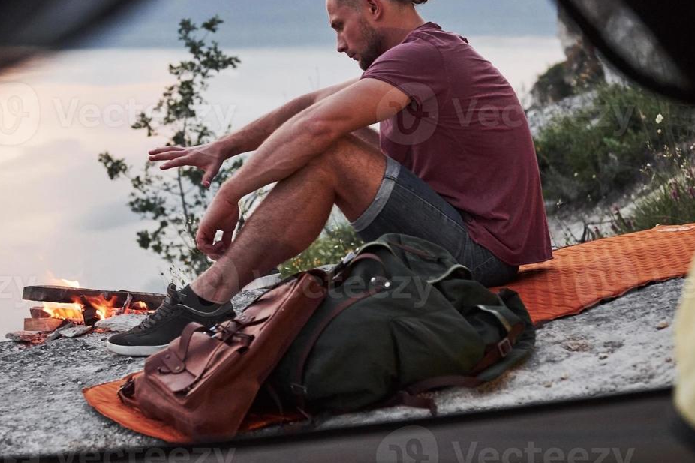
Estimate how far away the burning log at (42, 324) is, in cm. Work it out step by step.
Edges: (23, 322), (66, 322)
Actual span ~ 16.6 cm
Span in the image = 66 - 23 = 43 px
Focal length ~ 970 px
Depth = focal length * actual span / span in the image = 970 * 16.6 / 43 = 374.5 cm
